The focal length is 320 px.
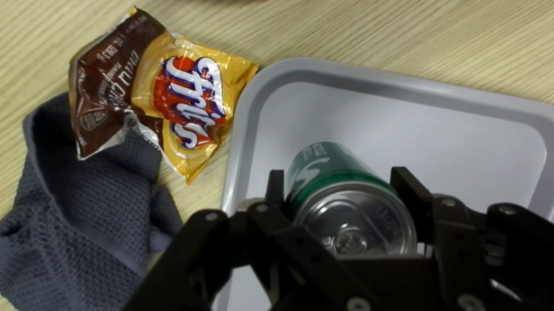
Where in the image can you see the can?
(331, 162)

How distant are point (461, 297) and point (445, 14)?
26.3 centimetres

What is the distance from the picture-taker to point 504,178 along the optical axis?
29.9 centimetres

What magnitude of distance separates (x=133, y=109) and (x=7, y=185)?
159 mm

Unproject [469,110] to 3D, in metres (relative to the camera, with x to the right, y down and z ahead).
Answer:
(0.167, -0.040, 0.279)

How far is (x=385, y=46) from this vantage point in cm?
27.0

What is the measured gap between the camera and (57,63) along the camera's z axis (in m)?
0.27

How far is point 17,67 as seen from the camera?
26.7 cm

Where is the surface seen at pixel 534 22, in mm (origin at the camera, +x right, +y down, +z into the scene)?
(215, -112, 267)

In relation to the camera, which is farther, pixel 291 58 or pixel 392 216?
pixel 291 58

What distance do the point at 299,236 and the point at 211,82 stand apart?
0.19 metres

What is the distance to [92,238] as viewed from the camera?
0.24 meters

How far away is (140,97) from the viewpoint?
241 mm

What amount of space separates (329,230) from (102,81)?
0.19 m

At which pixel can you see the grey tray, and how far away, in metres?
[402, 125], 0.286 metres

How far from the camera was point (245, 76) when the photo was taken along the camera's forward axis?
0.26 m

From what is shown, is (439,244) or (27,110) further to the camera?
(27,110)

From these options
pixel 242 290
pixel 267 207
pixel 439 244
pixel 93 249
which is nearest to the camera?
pixel 439 244

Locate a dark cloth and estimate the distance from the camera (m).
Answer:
[100, 207], 0.250 m

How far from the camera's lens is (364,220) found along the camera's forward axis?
0.13m
